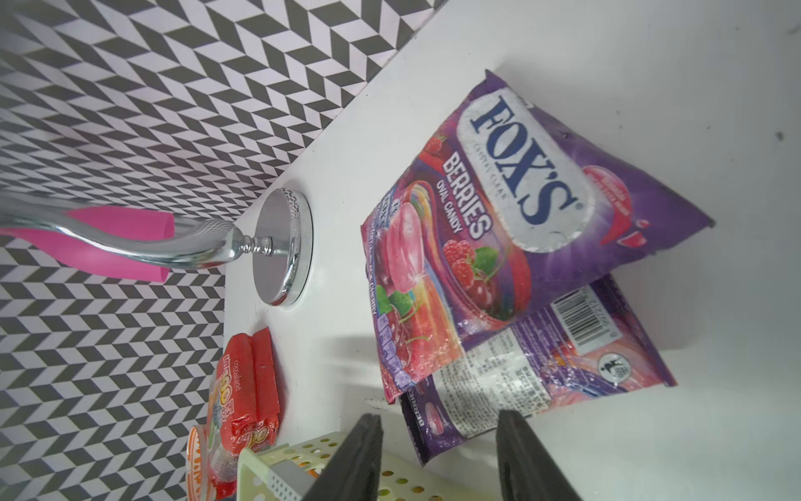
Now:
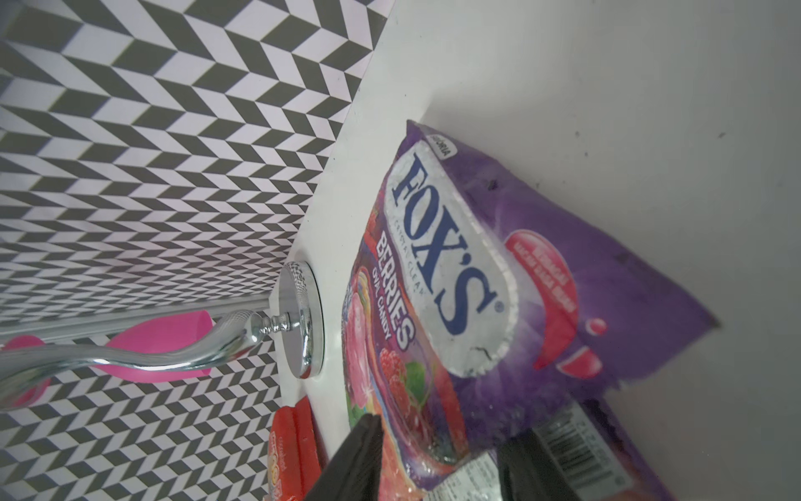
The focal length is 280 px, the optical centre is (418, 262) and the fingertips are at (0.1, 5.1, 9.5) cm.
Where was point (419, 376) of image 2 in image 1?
[491, 256]
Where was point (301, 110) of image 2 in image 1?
[347, 37]
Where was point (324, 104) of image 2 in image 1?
[370, 40]
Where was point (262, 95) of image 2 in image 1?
[317, 8]
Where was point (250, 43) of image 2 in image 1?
out of view
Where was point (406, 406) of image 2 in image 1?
[469, 280]
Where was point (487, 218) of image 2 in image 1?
[568, 154]
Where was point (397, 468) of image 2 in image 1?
[446, 329]
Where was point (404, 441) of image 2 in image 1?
[461, 308]
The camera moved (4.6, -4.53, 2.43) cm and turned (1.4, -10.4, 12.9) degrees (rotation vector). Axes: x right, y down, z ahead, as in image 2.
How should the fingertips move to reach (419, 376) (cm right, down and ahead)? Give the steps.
In image 1: (491, 256)
Lens distortion: small
Corrected for the turn = (491, 256) rotated by (-1.4, 10.4, -12.9) degrees = (545, 239)
Disparity in y = 239 - 376 = -137 px
Pixels from centre = 239 - 262 = -23 px
Depth = (focal length * move down - pixels from centre * move ahead) / disparity = (280 * (-4.53) - (-23) * 2.43) / (-137) = (-1268.4 - (-55.89)) / (-137) = -1212.51 / (-137) = 8.9 cm
Right of the camera: about 0.0 cm
Down from the camera: about 3.4 cm
Offset = (right, down, depth) - fingertips = (0.0, 3.4, 8.9) - (0.1, 5.1, 9.5) = (-0.1, -1.7, -0.6) cm
Between the fingers? no
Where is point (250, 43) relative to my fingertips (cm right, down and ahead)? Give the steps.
In image 1: out of view, so can't triangulate
Estimated depth: about 19.0 cm
Right of the camera: about -11.5 cm
Down from the camera: about -13.9 cm
Offset = (right, down, depth) - fingertips = (-11.5, -13.9, 19.0) - (0.1, 5.1, 9.5) = (-11.6, -19.0, 9.5) cm
Between the fingers? no
